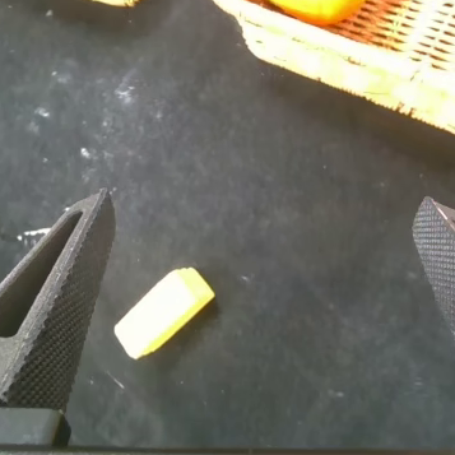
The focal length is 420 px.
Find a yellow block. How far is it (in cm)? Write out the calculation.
Position in the image: (180, 295)
Opposite edges: (123, 347), (200, 276)
Size in the image = √((200 − 123)² + (347 − 276)²) = 105 px
Real size ≈ 7.2 cm
Distance from the camera = focal length × real size ÷ size in the image = 420 × 7.2 ÷ 105 = 28.8 cm
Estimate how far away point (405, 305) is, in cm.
25.3
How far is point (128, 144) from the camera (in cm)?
33.2
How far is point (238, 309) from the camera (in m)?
0.292
